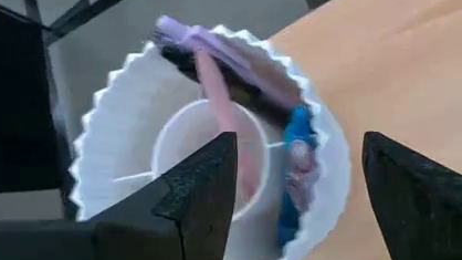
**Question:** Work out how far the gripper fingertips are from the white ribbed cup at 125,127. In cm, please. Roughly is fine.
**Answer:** About 11 cm

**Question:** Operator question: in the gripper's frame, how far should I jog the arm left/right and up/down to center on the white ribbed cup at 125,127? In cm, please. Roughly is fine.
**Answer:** Left 9 cm and down 3 cm

